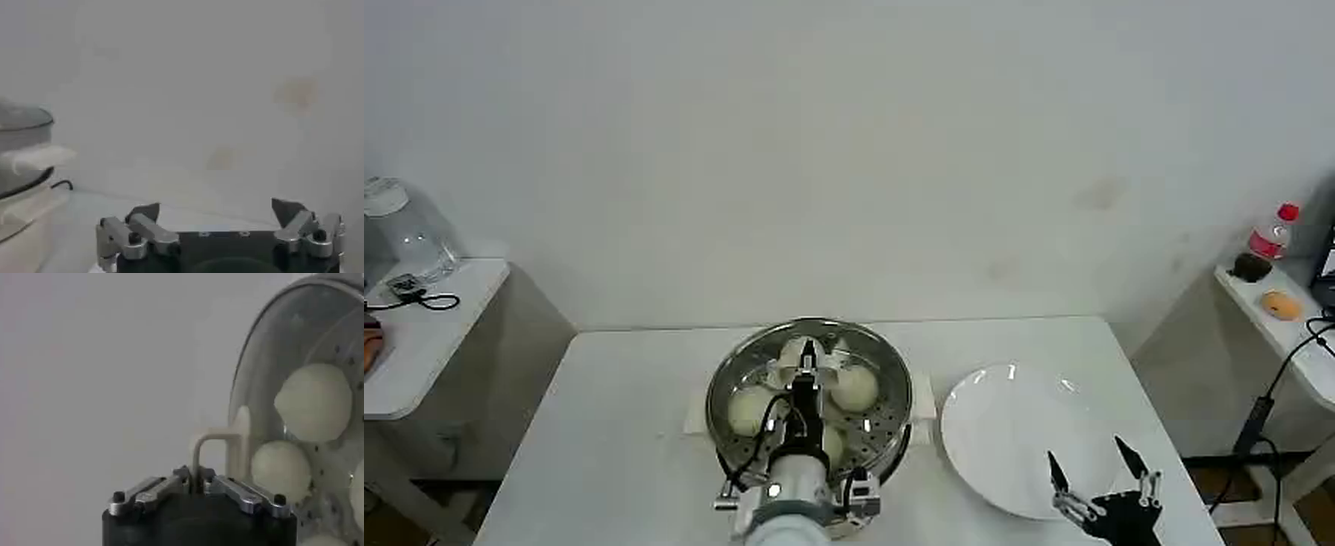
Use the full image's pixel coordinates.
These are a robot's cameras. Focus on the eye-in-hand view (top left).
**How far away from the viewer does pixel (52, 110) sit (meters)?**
0.705 m.

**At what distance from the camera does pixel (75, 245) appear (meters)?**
0.496 m.

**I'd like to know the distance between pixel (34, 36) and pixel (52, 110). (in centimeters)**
17.4 cm.

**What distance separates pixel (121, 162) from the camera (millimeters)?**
696 mm.

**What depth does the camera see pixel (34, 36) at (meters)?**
0.679 m.

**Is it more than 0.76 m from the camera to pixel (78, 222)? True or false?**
False.

